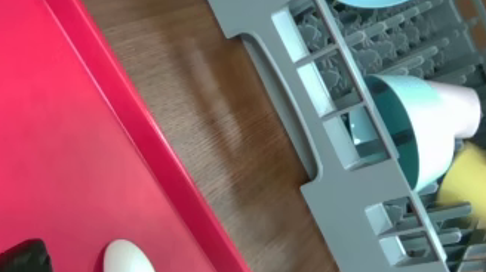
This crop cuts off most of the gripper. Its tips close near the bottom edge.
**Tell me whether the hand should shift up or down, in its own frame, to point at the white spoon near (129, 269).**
down

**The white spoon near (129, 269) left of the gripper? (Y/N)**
Y

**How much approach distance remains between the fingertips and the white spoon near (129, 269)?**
14.3 cm

